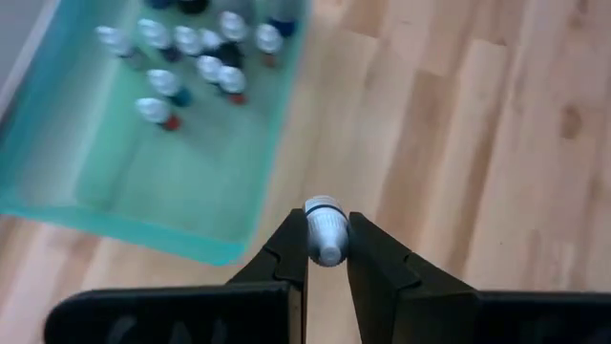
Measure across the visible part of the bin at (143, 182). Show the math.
Real span ≈ 25.1 cm
Edge pixels: (24, 76), (279, 136)
Span in pixels = √((279 - 24)² + (136 - 76)²) = 262 px
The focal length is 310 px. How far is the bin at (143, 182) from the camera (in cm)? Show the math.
Distance = focal length × real span / span in pixels = 310 × 25.1 / 262 = 29.7 cm
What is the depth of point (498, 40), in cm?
29.8
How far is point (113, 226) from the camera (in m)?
0.268
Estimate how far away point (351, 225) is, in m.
0.092
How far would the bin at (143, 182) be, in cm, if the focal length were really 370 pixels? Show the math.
Distance = focal length × real span / span in pixels = 370 × 25.1 / 262 = 35.4 cm
